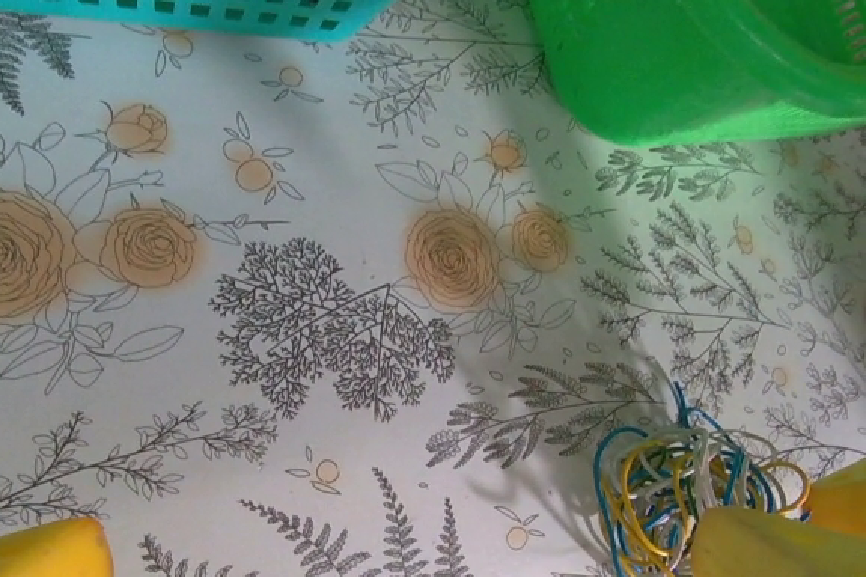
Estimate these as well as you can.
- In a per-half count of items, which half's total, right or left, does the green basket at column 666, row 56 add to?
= right
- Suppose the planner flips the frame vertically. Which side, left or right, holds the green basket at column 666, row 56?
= right
